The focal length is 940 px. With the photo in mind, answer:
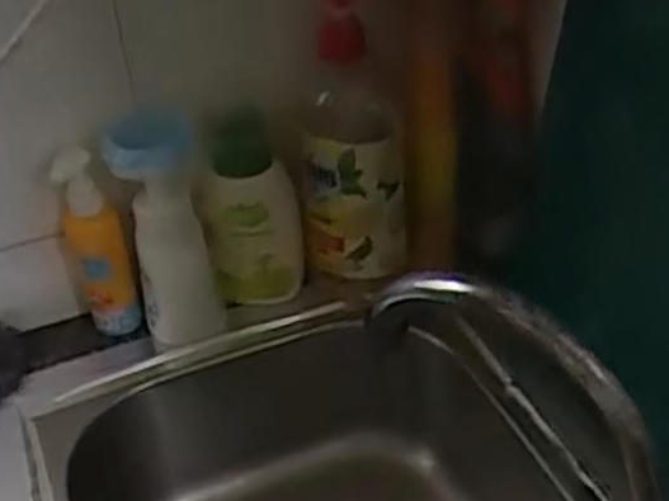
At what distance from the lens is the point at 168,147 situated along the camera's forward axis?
0.717m

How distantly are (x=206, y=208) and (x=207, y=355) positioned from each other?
128 millimetres

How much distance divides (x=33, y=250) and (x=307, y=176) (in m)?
0.225

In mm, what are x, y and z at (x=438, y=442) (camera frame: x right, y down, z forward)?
(96, 176, 854)

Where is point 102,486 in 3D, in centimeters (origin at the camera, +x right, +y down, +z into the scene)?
(-18.7, 19.0, 74.7)

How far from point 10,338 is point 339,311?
0.275m

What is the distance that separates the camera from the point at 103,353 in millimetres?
777

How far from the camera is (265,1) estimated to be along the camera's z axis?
0.796 m

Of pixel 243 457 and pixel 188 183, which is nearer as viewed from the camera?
pixel 188 183

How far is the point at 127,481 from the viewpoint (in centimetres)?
76.2

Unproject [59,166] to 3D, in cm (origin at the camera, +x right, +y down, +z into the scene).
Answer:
(-20.2, -6.1, 70.5)

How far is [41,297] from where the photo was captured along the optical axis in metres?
0.788

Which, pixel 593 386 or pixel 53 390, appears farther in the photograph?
pixel 53 390

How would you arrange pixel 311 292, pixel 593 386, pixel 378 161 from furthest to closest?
pixel 311 292 > pixel 378 161 > pixel 593 386

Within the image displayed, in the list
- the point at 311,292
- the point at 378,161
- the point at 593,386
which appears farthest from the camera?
the point at 311,292

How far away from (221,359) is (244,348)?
0.023m

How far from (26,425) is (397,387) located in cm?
31.0

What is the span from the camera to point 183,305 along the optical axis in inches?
30.06

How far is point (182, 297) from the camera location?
760 millimetres

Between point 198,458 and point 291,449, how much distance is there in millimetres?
86

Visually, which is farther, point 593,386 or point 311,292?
point 311,292

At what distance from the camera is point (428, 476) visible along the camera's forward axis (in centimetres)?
79.2

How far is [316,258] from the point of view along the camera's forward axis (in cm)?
77.6
